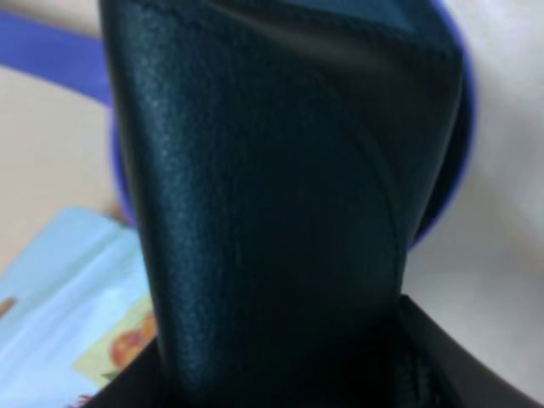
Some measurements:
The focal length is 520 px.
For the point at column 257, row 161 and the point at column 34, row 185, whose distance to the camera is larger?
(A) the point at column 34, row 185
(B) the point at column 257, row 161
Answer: (A) the point at column 34, row 185
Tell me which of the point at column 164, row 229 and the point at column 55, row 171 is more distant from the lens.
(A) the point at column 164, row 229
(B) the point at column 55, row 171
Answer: (B) the point at column 55, row 171
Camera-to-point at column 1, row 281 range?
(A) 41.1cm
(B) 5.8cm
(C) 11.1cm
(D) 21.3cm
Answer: (D) 21.3cm
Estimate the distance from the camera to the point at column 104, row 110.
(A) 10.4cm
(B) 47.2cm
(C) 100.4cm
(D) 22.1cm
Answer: (D) 22.1cm
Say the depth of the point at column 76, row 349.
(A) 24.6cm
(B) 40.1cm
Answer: (A) 24.6cm
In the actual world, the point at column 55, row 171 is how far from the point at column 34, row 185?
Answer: 1.2cm
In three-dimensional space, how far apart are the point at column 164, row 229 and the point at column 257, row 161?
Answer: 1.7cm
